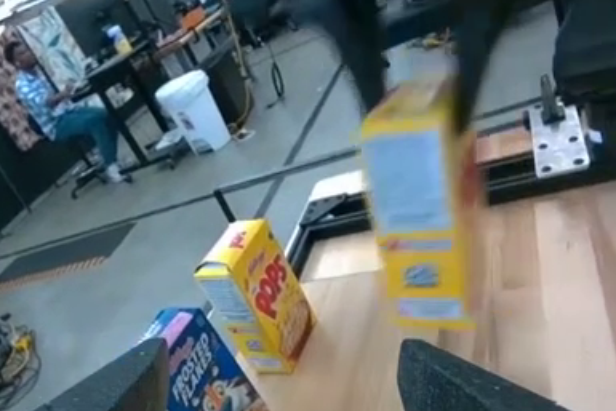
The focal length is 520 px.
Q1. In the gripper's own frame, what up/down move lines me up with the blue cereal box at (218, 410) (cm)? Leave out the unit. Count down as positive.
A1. 17.7

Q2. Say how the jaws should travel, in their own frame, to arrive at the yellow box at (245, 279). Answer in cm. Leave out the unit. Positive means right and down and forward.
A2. (-0.5, 9.5, 29.8)

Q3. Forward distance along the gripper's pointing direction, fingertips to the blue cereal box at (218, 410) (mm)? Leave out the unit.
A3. 234

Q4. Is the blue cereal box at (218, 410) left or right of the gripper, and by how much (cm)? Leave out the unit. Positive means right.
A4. -2.6

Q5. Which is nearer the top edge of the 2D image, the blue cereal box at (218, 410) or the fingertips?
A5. the fingertips

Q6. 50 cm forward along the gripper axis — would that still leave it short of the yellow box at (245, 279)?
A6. no

